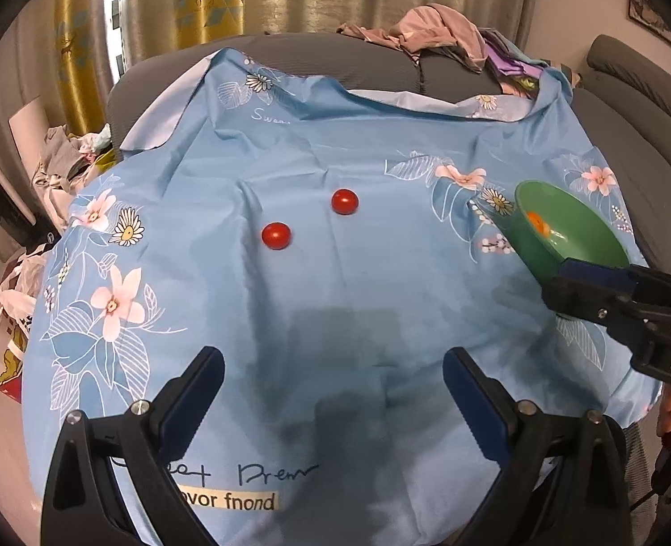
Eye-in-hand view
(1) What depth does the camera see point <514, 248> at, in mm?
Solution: 265 millimetres.
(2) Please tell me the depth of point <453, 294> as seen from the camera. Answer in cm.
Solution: 25.7 centimetres.
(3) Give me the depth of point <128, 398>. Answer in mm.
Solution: 163 millimetres.
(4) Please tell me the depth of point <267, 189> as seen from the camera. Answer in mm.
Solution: 322 millimetres.
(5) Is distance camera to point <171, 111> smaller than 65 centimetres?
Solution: Yes.
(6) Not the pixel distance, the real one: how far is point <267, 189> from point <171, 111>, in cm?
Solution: 36.2 centimetres.
